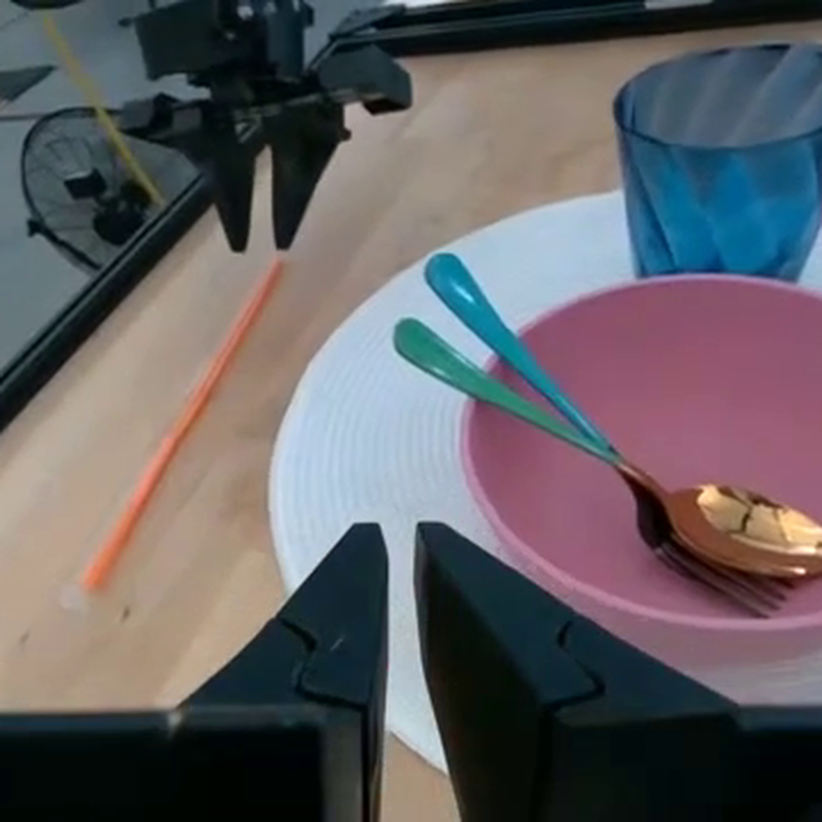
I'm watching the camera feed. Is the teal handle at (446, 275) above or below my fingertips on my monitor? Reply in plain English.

The teal handle at (446, 275) appears above the fingertips in the frame.

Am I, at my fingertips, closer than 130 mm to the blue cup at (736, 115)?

No.

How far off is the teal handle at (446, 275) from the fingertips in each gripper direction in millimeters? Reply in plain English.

Approximately 35 mm to the right, 12 mm up and 183 mm forward.

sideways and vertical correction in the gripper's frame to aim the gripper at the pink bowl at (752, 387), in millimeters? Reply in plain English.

In the tool frame, pointing the fingers straight at the pink bowl at (752, 387) calls for a shift of 150 mm to the right and 27 mm down.

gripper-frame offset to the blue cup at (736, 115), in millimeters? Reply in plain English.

In the end effector's own frame, reaching the blue cup at (736, 115) takes a move of 166 mm to the right, 71 mm up and 245 mm forward.

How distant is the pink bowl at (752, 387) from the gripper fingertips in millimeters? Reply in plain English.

226 mm, roughly.

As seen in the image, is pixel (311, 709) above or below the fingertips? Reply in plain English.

In the image, pixel (311, 709) is below the fingertips.

